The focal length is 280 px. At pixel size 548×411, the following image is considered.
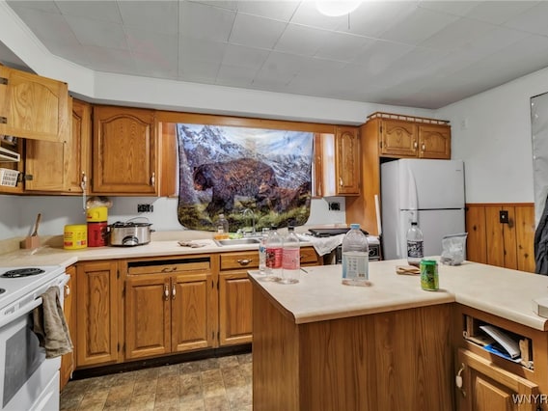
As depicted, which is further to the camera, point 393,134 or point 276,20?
point 393,134

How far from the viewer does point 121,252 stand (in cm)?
211

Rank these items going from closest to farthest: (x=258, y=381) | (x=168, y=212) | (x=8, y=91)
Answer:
(x=258, y=381) → (x=8, y=91) → (x=168, y=212)

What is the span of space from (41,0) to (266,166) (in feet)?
7.18

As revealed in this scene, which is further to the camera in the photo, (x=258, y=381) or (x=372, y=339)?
(x=258, y=381)

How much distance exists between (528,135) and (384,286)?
2503 millimetres

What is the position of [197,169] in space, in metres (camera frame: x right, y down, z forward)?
(-0.81, -0.38, 2.88)

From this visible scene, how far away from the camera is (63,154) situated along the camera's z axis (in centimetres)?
206

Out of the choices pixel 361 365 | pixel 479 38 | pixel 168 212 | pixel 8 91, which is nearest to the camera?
pixel 361 365

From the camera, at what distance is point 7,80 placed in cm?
166

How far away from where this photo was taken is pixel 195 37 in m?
1.92

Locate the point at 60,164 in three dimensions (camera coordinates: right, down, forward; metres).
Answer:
(-1.64, -0.31, 2.05)

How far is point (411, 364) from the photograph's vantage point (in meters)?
1.10

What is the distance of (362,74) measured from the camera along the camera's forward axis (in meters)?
2.60

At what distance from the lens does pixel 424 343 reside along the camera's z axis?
3.69 ft

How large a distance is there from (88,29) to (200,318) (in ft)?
7.38

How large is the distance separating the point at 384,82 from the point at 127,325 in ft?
10.3

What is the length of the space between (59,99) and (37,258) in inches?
44.3

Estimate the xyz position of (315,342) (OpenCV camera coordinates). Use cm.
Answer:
(14, 48, 97)

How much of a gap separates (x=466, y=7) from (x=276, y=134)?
1889 mm

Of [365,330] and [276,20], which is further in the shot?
[276,20]

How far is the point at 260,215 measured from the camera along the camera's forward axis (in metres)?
3.14

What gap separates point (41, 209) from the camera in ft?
7.91
